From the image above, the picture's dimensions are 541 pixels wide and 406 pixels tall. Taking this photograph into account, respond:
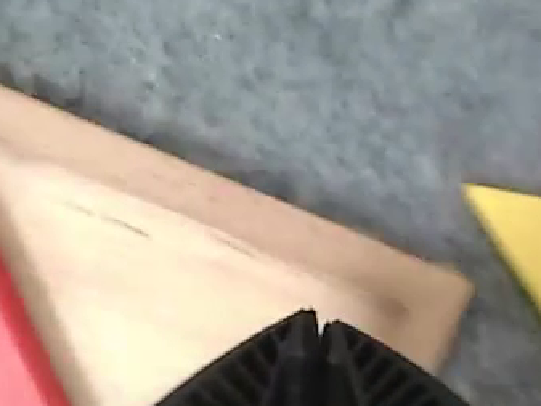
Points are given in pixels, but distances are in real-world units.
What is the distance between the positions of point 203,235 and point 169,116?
2.6 cm

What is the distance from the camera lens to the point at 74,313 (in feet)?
0.508

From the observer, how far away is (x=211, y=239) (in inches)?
6.07

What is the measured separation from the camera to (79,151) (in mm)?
149

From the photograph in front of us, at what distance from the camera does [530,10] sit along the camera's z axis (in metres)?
0.152

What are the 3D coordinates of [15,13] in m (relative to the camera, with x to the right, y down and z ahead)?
(-0.051, -0.038, 0.158)

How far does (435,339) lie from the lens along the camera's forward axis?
145 millimetres

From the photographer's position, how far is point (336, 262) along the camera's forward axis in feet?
0.484

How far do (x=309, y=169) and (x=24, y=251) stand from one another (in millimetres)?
60

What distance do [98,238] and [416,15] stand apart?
81 mm

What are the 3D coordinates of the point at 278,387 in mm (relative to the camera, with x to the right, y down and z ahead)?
(1, 28, 109)

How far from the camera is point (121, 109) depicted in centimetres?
15.6

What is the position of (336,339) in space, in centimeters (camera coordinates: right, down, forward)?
(1.1, 2.2, 11.7)

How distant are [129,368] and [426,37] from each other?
0.307ft

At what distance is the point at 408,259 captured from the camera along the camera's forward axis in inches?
5.71

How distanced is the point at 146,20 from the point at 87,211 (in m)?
0.041

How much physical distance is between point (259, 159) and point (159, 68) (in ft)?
0.091

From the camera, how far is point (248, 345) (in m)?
0.113
